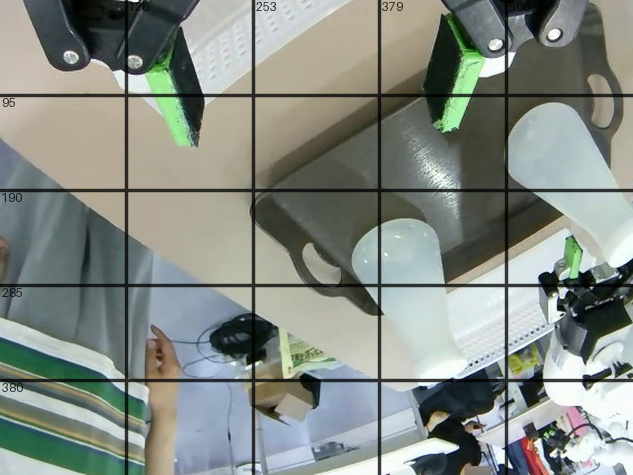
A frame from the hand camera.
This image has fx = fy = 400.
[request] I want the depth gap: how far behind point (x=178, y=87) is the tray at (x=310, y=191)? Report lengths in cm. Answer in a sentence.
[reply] The depth gap between point (x=178, y=87) and the farther tray at (x=310, y=191) is 28.9 cm.
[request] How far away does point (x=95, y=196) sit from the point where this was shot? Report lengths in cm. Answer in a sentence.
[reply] The depth at point (x=95, y=196) is 34.6 cm.
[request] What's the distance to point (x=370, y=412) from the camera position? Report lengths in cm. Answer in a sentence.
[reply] The range from the camera to point (x=370, y=412) is 374.5 cm.
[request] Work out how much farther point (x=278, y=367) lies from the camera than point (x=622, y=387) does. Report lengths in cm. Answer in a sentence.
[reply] The camera's distance to point (x=278, y=367) is greater than its distance to point (x=622, y=387) by 188.8 cm.
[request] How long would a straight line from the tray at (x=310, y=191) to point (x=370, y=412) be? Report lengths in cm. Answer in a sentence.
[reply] As the crow flies, the tray at (x=310, y=191) to point (x=370, y=412) is 383.2 cm.
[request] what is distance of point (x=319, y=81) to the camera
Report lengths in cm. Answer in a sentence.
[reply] In this image, the depth of point (x=319, y=81) is roughly 31.3 cm.
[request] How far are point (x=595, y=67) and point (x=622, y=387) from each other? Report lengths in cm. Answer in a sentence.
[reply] From point (x=595, y=67) to point (x=622, y=387) it is 32.8 cm.
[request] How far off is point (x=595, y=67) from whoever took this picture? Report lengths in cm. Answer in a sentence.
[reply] Point (x=595, y=67) appears at a camera distance of 32.2 cm.
